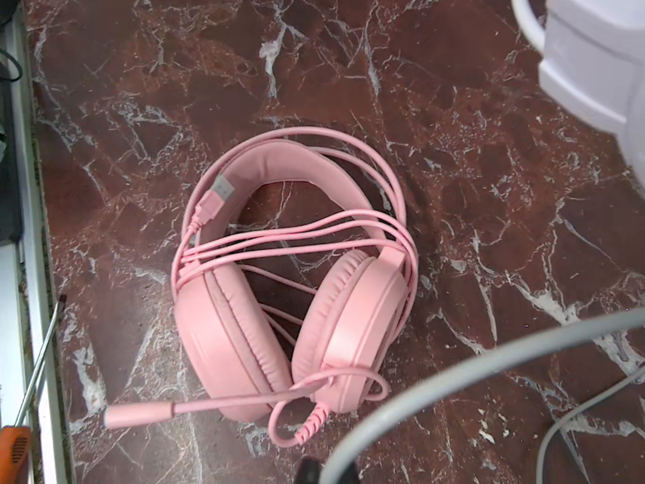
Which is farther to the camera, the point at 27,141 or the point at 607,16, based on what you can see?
the point at 27,141

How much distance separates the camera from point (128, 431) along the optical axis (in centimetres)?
31.0

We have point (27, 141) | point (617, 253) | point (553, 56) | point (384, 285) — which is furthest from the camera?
point (27, 141)

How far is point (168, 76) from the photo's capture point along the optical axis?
41.7cm

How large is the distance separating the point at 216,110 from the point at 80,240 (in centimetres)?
17.3

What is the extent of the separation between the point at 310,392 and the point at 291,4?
15.35 inches

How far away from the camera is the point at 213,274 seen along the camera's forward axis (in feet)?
0.833

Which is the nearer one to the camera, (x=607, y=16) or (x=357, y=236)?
(x=607, y=16)

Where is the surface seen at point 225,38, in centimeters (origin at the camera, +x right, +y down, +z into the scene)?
(-10.5, -20.4, 42.9)

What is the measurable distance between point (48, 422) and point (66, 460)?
0.033 meters

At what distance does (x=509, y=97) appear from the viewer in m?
0.387

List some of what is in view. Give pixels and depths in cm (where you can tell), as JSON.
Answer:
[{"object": "white cable", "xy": [500, 357]}, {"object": "pink headphones", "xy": [294, 284], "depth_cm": 33.6}]

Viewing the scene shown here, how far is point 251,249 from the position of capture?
0.351 metres

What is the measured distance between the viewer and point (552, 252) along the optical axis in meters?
0.337

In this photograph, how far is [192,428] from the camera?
0.308 meters

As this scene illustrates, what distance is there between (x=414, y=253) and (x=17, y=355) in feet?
1.110

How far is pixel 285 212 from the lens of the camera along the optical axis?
0.361m

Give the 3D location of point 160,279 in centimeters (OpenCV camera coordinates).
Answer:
(-14.3, 3.2, 34.7)
